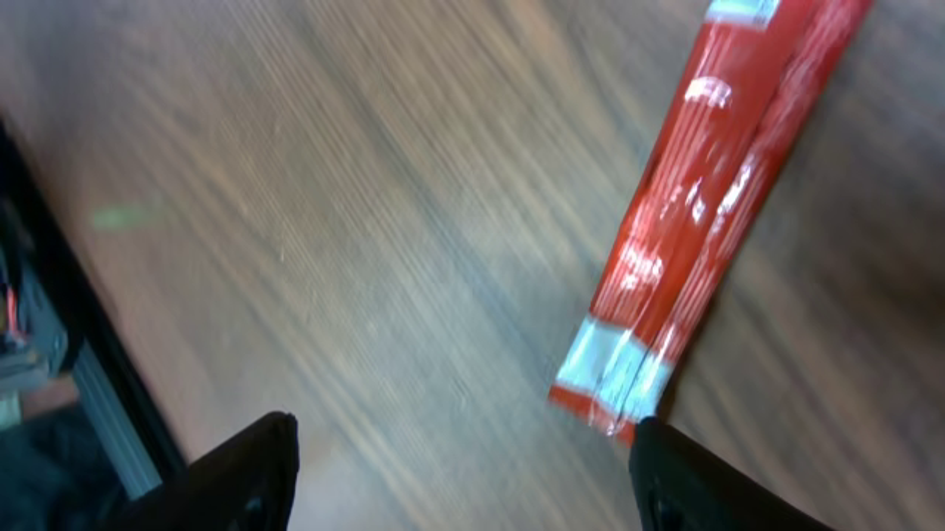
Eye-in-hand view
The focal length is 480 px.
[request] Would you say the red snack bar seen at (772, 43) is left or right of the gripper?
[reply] right
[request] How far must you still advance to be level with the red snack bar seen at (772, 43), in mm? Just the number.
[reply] 45
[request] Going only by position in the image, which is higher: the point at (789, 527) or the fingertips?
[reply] the fingertips
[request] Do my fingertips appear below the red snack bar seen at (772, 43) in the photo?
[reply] yes
